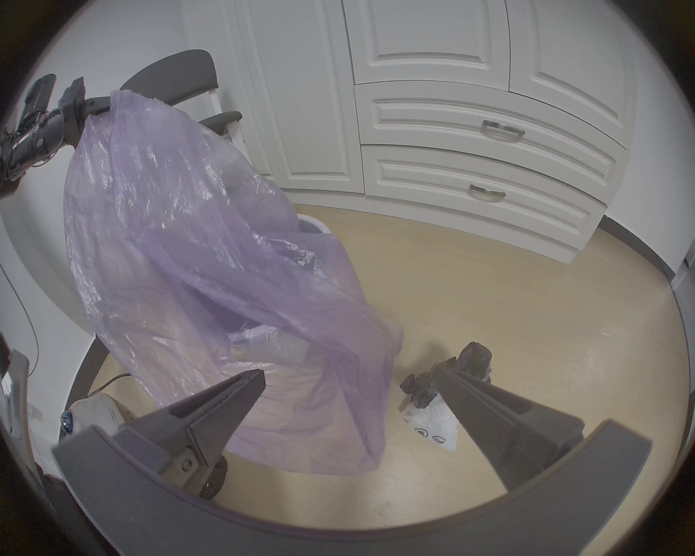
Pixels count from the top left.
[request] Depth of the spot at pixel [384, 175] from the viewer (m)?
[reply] 0.564 m.
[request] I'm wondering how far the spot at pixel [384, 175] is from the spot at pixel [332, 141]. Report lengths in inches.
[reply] 8.3 in.
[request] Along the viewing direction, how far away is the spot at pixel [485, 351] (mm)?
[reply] 184 mm.
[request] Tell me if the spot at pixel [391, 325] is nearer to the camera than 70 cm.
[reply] Yes.
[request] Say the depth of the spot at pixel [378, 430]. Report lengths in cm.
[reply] 26.9 cm.
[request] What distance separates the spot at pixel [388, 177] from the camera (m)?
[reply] 0.565 m.
